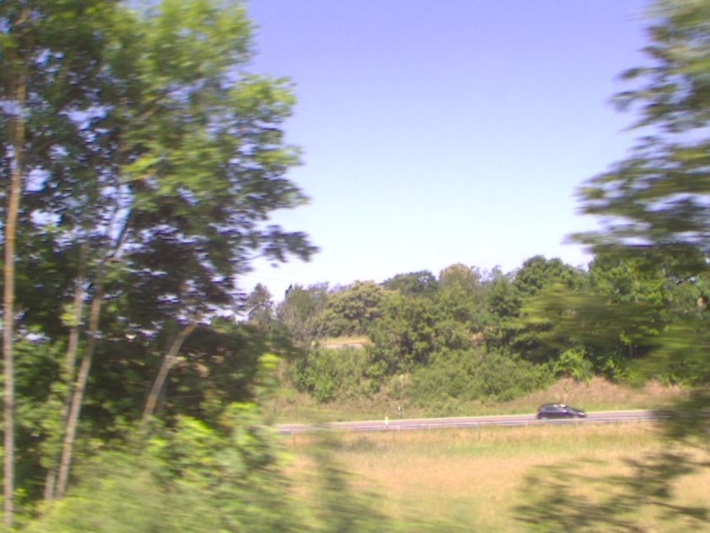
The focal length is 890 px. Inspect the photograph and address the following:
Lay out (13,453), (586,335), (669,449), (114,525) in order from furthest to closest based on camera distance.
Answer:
(13,453) → (669,449) → (586,335) → (114,525)

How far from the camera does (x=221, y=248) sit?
626 inches

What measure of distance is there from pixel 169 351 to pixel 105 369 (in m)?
1.41

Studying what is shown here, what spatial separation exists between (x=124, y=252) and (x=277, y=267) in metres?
2.70

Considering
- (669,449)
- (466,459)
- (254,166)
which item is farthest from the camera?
(466,459)

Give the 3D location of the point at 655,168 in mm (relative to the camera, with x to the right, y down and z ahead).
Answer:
(2829, -873, 8440)

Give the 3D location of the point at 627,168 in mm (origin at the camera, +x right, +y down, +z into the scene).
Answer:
(2691, -916, 8877)

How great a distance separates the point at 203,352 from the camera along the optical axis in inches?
609

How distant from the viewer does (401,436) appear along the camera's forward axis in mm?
71514

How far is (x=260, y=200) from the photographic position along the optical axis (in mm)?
15274

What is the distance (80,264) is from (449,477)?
132 ft

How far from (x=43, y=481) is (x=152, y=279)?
378 cm

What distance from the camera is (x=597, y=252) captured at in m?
9.65

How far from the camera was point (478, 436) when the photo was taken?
225 feet

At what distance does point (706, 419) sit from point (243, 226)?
8796mm

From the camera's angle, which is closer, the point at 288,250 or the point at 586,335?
the point at 586,335

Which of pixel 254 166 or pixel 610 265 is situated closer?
pixel 610 265

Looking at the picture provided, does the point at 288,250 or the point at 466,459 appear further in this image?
the point at 466,459

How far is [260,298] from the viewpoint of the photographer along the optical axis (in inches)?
627

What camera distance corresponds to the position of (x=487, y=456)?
193ft

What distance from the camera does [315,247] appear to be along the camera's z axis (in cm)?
1586

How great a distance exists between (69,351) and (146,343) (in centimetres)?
136

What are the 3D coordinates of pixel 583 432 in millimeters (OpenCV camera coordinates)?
(17558, 12192, 66928)
